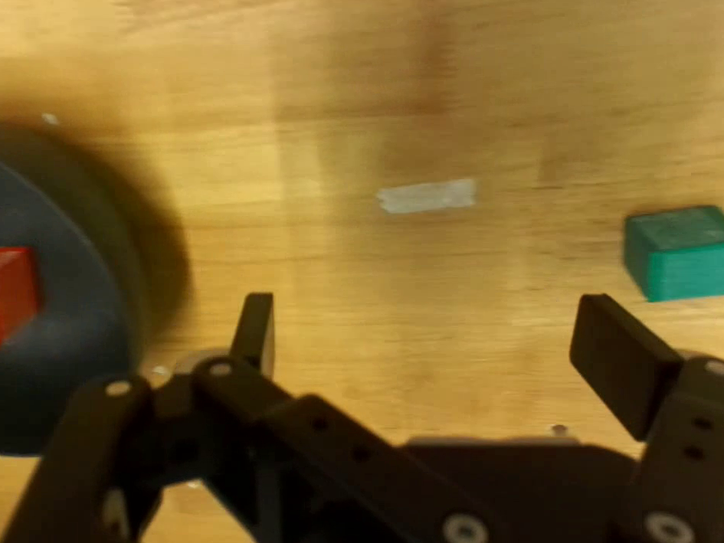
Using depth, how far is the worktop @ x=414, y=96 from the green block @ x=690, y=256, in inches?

~4.7 inches.

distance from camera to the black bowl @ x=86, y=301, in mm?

~290 millimetres.

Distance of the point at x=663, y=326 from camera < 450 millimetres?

Yes.

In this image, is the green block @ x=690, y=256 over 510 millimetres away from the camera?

No.

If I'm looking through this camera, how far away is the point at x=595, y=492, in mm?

~87 millimetres.

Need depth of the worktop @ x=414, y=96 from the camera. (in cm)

~23.0 centimetres.

